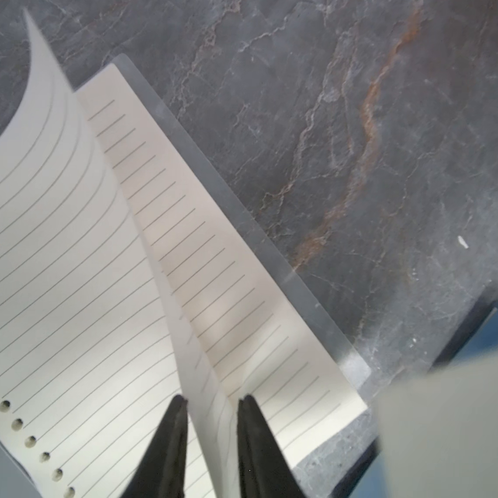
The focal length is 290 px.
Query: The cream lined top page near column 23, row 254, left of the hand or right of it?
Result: Left.
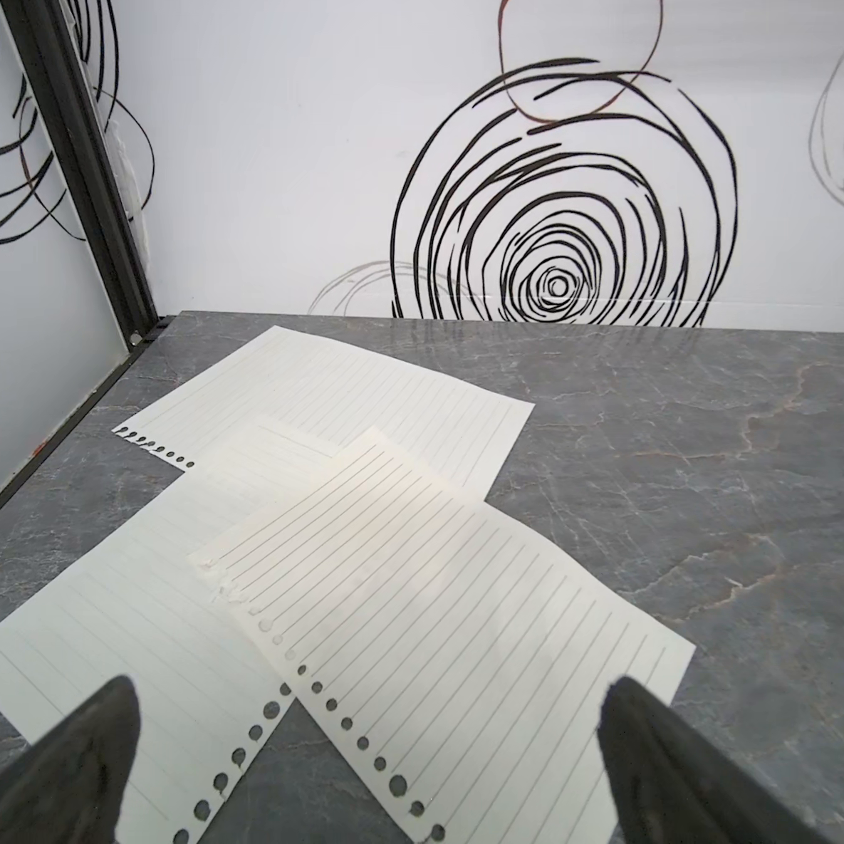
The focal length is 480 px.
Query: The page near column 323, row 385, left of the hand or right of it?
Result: Left.
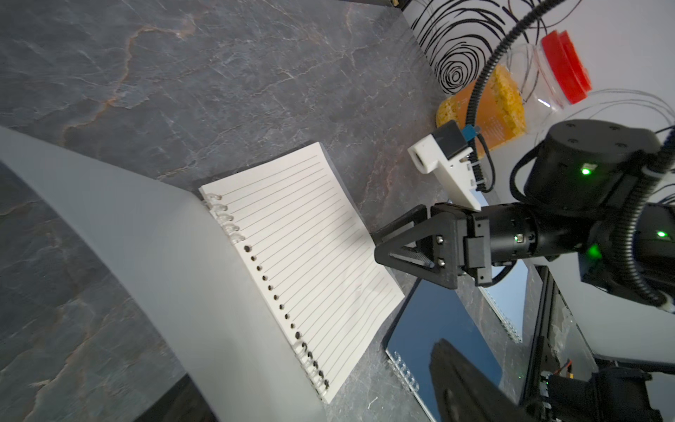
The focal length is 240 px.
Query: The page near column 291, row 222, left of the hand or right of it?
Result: Left.
